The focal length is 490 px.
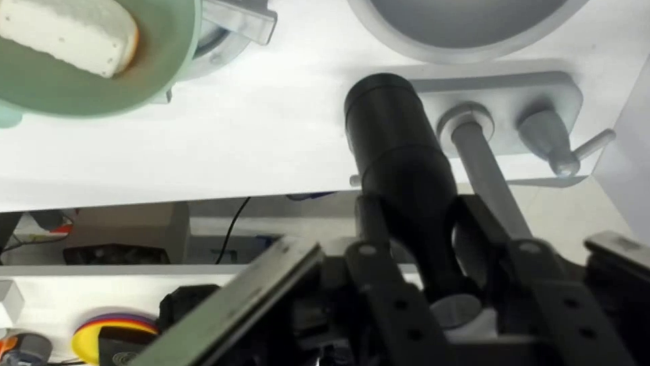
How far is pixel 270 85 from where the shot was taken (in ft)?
1.049

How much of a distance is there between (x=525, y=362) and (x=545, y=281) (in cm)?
2.2

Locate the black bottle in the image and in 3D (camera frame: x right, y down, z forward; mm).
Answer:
(401,144), at (27, -14, 174)

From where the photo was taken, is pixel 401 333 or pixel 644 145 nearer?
pixel 401 333

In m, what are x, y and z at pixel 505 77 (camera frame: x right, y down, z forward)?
(0.118, -0.068, 0.318)

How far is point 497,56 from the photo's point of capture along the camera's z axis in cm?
30.5

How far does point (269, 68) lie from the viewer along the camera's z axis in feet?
1.020

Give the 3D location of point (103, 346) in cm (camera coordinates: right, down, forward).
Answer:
(-40.1, 29.7, 91.0)

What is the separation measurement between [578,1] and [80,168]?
0.345 metres

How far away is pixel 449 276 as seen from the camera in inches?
5.58

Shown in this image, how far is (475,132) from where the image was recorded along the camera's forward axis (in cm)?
31.0

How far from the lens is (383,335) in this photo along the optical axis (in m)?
0.089

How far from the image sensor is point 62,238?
132.1cm

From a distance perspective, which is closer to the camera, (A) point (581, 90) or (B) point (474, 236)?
(B) point (474, 236)

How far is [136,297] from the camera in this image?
34.66 inches

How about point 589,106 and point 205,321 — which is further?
point 589,106

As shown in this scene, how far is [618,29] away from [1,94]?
0.343m

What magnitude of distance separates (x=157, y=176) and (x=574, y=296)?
0.323 meters
